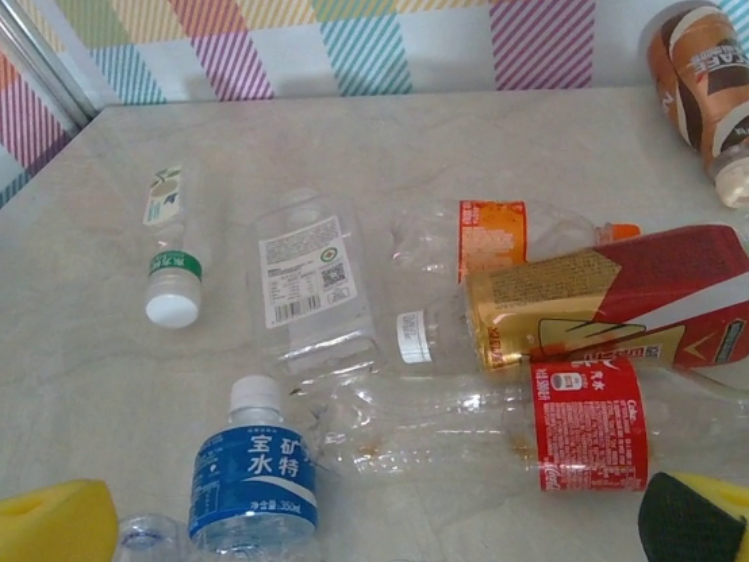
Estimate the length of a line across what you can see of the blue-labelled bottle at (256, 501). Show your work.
True size ≈ 6.0 cm
Edges: (192, 501), (315, 501)
Size in the image = 315 − 192 = 123 px
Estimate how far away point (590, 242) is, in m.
0.317
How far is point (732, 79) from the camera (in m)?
0.358
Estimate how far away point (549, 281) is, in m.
0.277
